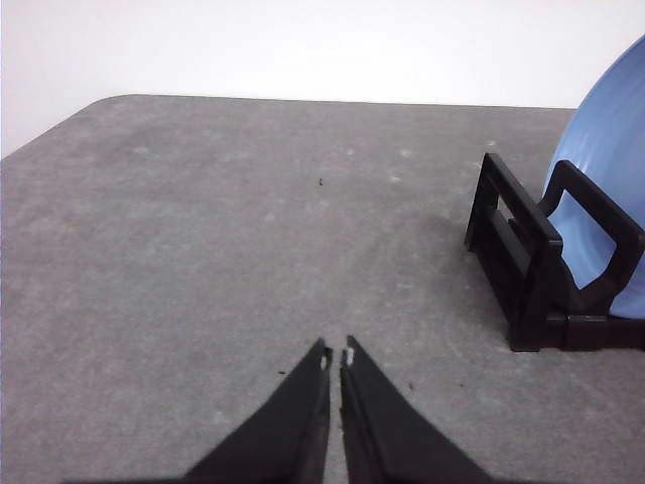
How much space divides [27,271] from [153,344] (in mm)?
134

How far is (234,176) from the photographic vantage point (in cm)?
47.4

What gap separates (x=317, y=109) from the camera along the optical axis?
0.670 m

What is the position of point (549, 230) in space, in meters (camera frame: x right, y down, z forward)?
(0.114, -0.006, 0.244)

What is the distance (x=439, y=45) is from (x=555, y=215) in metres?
0.412

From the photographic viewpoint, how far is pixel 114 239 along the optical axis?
1.222 feet

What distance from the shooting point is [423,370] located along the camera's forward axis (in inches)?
10.40

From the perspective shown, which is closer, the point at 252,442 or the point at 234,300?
the point at 252,442

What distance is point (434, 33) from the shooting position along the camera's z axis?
0.650m

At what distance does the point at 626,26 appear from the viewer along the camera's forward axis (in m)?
0.632

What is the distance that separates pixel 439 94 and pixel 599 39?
0.225 meters

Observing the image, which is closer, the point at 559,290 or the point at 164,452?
the point at 164,452

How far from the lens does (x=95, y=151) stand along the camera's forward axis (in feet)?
1.714

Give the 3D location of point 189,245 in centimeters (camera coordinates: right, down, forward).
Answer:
(-11.7, 0.4, 36.7)

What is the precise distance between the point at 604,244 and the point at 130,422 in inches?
11.79

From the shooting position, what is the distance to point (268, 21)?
25.63 inches

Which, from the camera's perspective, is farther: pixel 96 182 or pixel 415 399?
pixel 96 182
